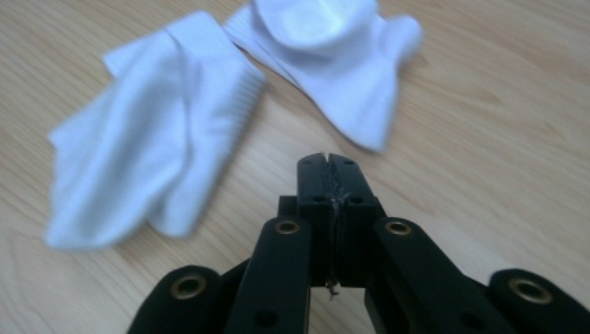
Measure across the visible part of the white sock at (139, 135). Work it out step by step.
Physical size ≈ 14.1 cm
Edge pixels: (46, 238), (227, 40)
Apparent size = sqrt((227 - 46)^2 + (238 - 40)^2) = 268 px
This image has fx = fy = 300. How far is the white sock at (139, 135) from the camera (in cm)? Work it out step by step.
Depth = focal length * physical size / apparent size = 300 * 14.1 / 268 = 15.8 cm
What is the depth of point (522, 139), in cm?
17.7
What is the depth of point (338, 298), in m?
0.13
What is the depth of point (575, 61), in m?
0.21
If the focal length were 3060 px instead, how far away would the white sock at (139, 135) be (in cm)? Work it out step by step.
Depth = focal length * physical size / apparent size = 3060 * 14.1 / 268 = 161.0 cm
